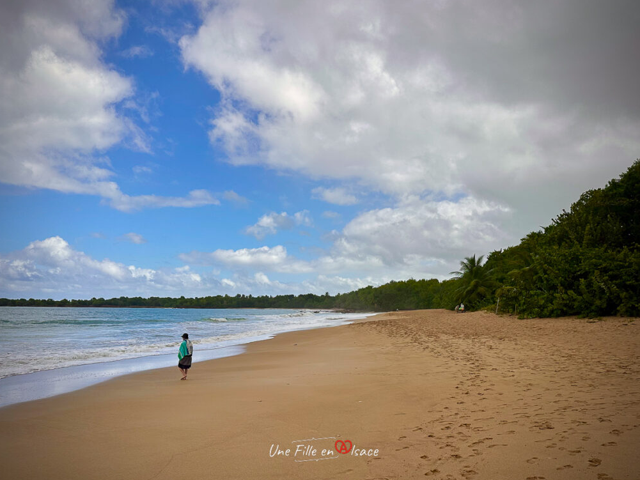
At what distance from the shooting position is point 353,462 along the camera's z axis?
4278 millimetres

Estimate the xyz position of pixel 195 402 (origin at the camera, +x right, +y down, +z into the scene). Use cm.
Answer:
(-257, 335, 759)

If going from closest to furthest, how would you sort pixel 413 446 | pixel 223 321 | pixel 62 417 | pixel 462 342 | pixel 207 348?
pixel 413 446, pixel 62 417, pixel 462 342, pixel 207 348, pixel 223 321

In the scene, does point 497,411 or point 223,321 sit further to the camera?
point 223,321

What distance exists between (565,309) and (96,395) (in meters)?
22.5

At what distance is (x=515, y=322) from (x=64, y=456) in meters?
22.9

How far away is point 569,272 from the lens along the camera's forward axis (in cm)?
2073

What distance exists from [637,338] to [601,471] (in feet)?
38.4

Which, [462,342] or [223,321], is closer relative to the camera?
[462,342]

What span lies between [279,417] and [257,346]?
13.6 m

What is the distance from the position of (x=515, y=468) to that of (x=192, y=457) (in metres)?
3.74

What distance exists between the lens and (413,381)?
8105 mm

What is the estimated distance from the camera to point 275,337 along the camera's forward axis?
24.9m

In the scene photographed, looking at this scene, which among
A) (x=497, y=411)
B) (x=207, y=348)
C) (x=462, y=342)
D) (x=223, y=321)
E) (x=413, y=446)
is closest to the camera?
(x=413, y=446)

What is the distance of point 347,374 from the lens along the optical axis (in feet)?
31.7

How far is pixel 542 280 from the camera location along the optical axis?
916 inches

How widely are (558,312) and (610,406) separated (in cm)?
1898

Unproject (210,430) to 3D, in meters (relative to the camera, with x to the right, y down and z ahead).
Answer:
(-1.69, 2.94, 5.68)

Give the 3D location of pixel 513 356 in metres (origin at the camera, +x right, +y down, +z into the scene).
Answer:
(5.40, 3.27, 10.29)

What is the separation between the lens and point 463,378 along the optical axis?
26.4ft

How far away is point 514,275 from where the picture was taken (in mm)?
27207

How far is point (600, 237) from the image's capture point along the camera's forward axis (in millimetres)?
23191

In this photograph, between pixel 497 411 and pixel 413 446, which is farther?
pixel 497 411
